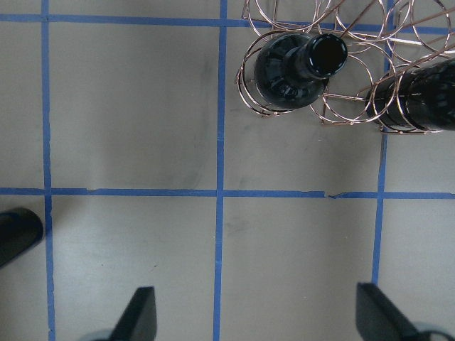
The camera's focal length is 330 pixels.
<question>which direction should the robot hand go, and how much, to face the bottle located at (294, 67) straight on</question>
<answer>Shift it 1.5 in to the right and 5.1 in up.</answer>
<question>The bottle located at (294, 67): how far in front of the fingers, along the direction the hand points?</question>
<answer>About 4.3 in along the axis.</answer>
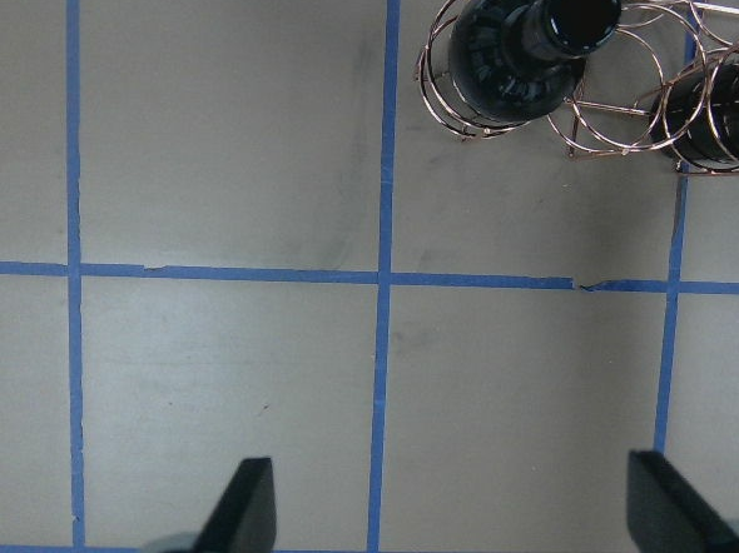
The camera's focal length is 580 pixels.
<question>which direction should the robot hand go, and how much, to face the bottle located at (524, 34) straight on</question>
<answer>Shift it 1.5 in to the right and 5.6 in up.</answer>
<question>The bottle located at (524, 34): how far in front of the fingers, along the direction the hand points?</question>
<answer>About 3.6 in along the axis.</answer>
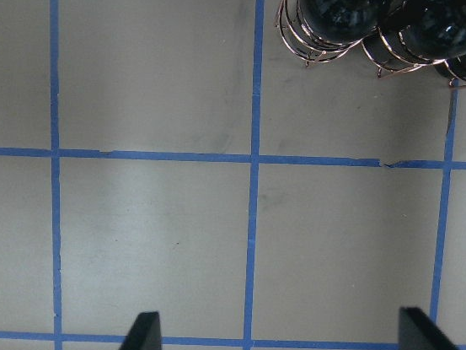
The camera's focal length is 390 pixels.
<question>which direction should the robot hand go, and how much, to face the near-black wine bottle located at (342, 4) straight on</question>
<answer>Shift it 2.2 in to the right and 6.7 in up.</answer>
<question>The near-black wine bottle located at (342, 4): how far in front of the fingers, along the direction the hand points?</question>
<answer>About 5.5 in along the axis.</answer>
